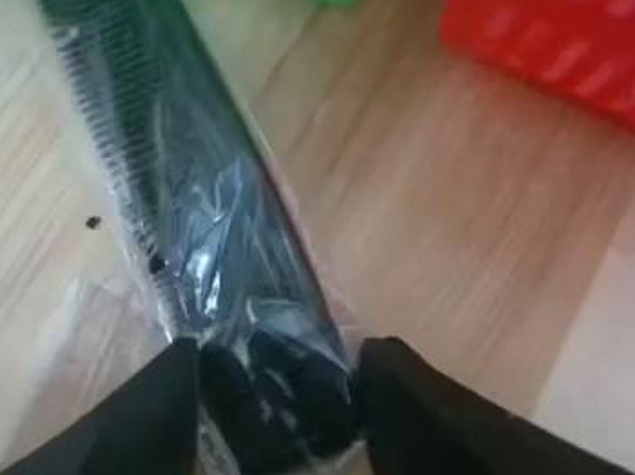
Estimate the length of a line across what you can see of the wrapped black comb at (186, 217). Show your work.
Actual size ~ 2.9 cm
Edge pixels: (124, 241), (277, 183)
Apparent size = sqrt((277 - 124)**2 + (241 - 183)**2) = 164 px
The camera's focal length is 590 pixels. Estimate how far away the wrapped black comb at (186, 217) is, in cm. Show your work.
Distance = focal length * actual size / apparent size = 590 * 2.9 / 164 = 10.4 cm
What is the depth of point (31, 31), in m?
0.120
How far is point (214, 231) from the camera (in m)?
0.101
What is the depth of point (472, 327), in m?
0.103
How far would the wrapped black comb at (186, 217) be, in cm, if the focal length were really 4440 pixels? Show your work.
Distance = focal length * actual size / apparent size = 4440 * 2.9 / 164 = 78.5 cm
